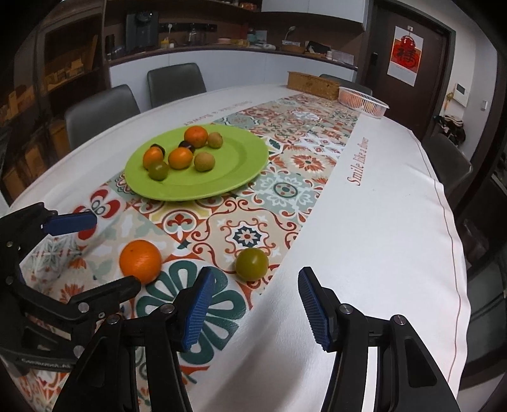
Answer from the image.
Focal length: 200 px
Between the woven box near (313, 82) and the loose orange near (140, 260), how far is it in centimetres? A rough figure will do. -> 99 cm
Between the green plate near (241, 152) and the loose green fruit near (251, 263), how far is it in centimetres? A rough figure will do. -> 20 cm
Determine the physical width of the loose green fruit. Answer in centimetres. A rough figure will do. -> 3 cm
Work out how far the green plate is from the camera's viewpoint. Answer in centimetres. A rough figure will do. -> 29 cm
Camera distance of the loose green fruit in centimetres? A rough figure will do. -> 15 cm
